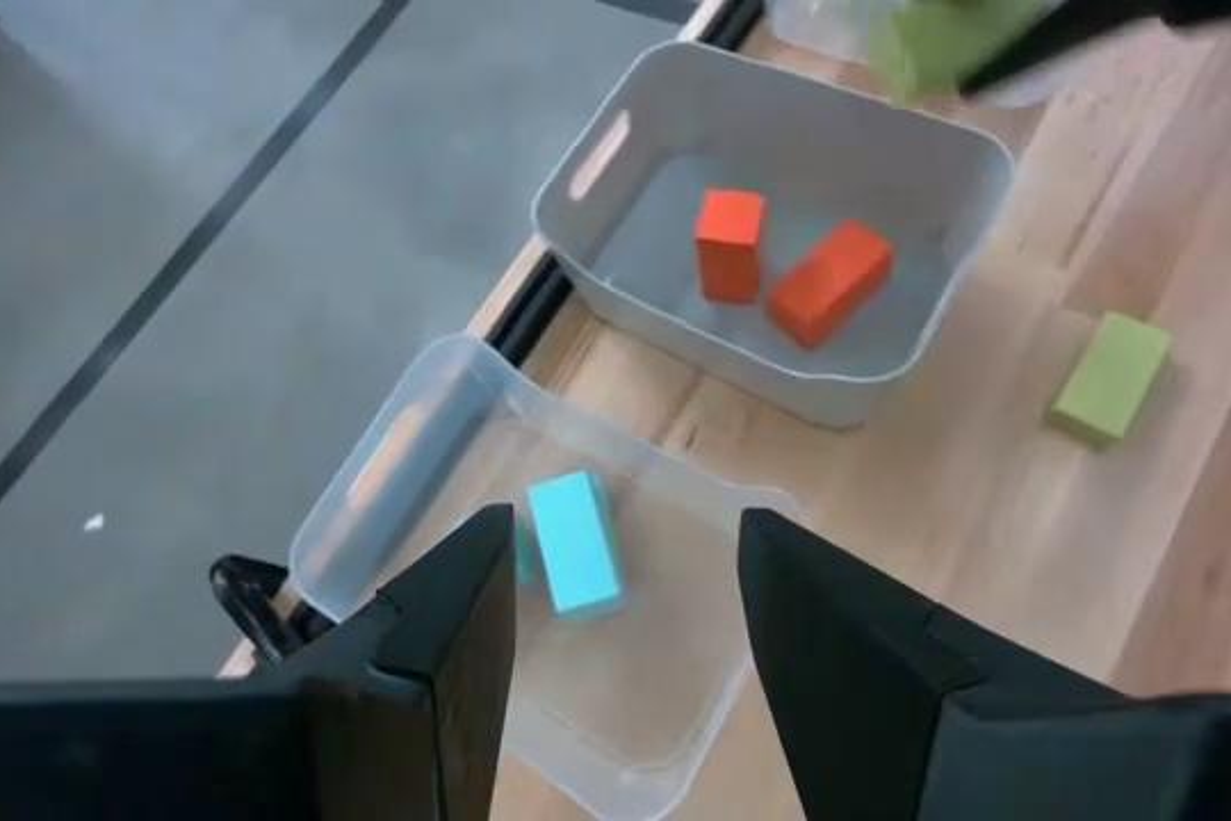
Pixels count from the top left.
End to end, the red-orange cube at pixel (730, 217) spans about 0.060 metres.
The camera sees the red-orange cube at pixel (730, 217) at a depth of 0.358 metres.
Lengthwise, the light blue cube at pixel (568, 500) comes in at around 0.063 metres.
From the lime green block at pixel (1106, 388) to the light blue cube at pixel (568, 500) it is 0.253 metres.
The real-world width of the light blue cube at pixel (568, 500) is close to 0.033 metres.
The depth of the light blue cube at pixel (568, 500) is 0.335 metres.
